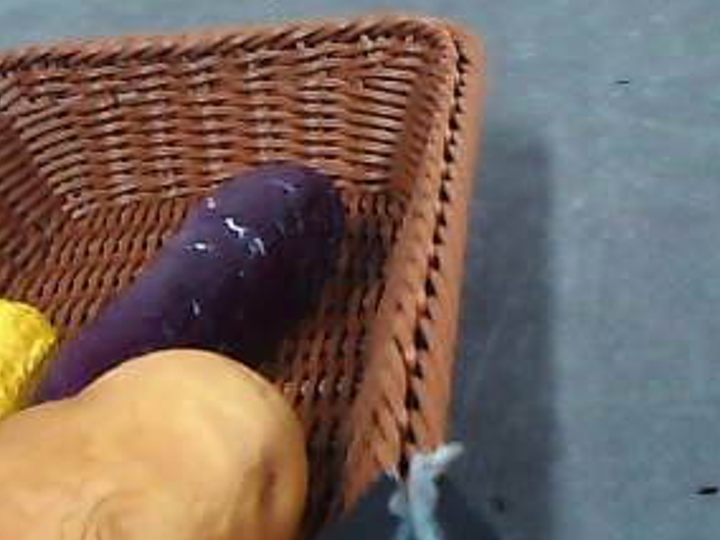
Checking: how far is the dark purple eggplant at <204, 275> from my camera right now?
approximately 30.6 cm
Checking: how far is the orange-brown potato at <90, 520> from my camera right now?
approximately 21.2 cm
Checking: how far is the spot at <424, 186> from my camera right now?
approximately 30.8 cm
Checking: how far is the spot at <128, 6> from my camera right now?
approximately 64.0 cm
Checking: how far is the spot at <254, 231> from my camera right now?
approximately 31.8 cm
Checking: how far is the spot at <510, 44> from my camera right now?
approximately 52.7 cm
